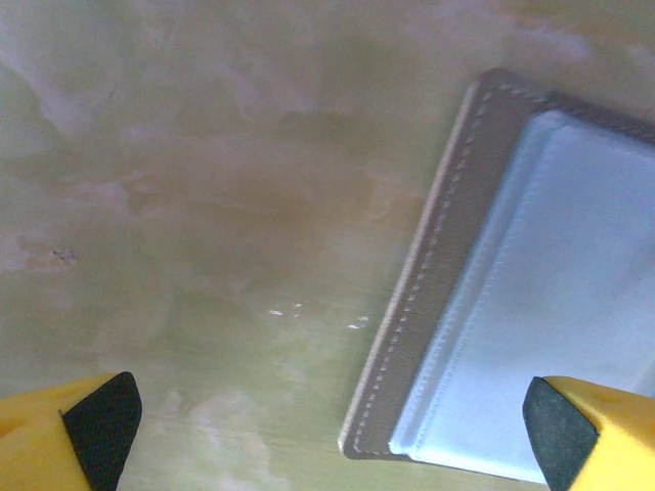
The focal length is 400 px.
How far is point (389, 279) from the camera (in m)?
0.101
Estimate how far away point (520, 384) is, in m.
0.103
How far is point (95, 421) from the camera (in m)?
0.078
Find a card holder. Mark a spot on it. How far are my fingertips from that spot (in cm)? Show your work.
Where the fingertips would meet: pixel (332, 370), depth ≈ 9.5 cm
Card holder: pixel (526, 281), depth ≈ 9.3 cm
Forward = object depth − fingertip depth = 9.3 − 9.5 = -0.2 cm
Right of the fingertips ≈ 4.5 cm
Down from the fingertips ≈ -2.1 cm
Straight-line distance = √(forward² + right² + down²) = √((-0.2)² + 4.5² + (-2.1)²) = 5.0 cm
